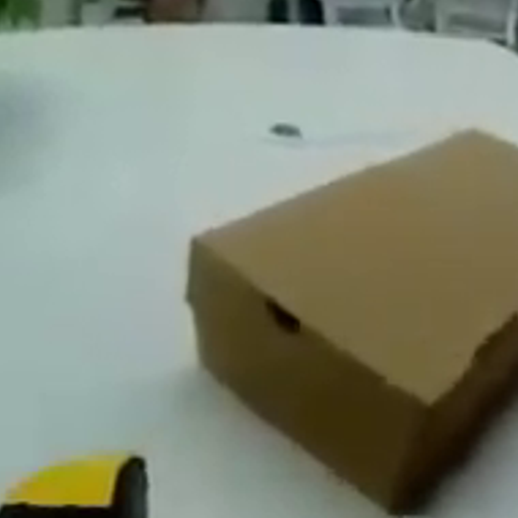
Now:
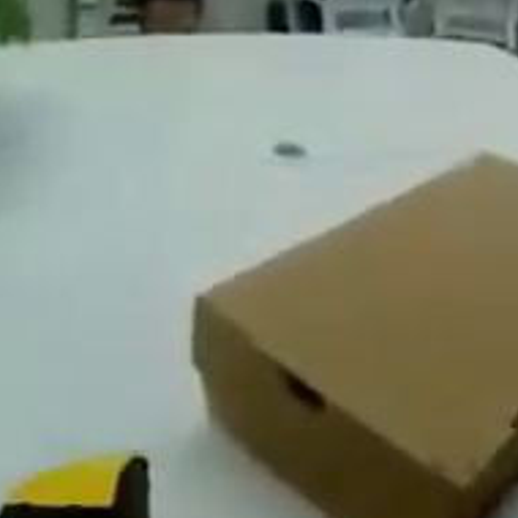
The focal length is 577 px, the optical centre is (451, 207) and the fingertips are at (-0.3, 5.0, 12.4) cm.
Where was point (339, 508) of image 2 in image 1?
[316, 445]
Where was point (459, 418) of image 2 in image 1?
[431, 348]
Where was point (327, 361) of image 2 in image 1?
[312, 296]
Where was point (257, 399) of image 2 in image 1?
[243, 337]
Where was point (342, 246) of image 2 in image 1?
[333, 200]
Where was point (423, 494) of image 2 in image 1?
[389, 413]
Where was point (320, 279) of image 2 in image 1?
[307, 227]
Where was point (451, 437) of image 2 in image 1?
[421, 366]
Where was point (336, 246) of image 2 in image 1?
[328, 199]
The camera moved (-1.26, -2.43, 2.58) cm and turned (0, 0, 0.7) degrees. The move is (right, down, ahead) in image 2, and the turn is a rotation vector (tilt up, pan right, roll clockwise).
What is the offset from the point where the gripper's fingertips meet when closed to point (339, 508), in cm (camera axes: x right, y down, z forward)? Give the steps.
In image 1: (316, 445)
Lens distortion: too large to triangulate
Depth by eye ≈ 25.0 cm
Right of the camera ≈ -5.5 cm
Down from the camera ≈ 14.7 cm
From the fingertips = (right, down, depth) − fingertips = (-5.5, 14.7, 25.0) − (-0.3, 5.0, 12.4) = (-5.2, 9.7, 12.6) cm
If I closed now, would that point be between the fingertips? no
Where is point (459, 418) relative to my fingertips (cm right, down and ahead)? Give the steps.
In image 1: (431, 348)
Lens distortion: too large to triangulate
Depth by eye ≈ 22.5 cm
Right of the camera ≈ 0.3 cm
Down from the camera ≈ 8.7 cm
From the fingertips = (right, down, depth) − fingertips = (0.3, 8.7, 22.5) − (-0.3, 5.0, 12.4) = (0.6, 3.7, 10.1) cm
If I closed now, would that point be between the fingertips? no
